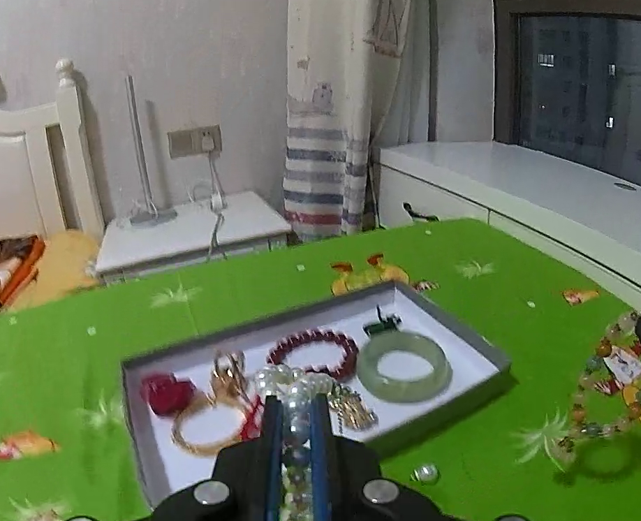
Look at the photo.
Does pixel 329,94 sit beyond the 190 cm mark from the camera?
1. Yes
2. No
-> 2
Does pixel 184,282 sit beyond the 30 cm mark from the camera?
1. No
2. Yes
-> 2
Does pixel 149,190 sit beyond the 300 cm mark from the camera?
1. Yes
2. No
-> 2
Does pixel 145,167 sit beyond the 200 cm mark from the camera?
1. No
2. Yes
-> 1
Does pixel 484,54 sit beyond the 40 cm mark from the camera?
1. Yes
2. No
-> 1
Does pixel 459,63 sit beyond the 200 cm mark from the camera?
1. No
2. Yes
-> 1
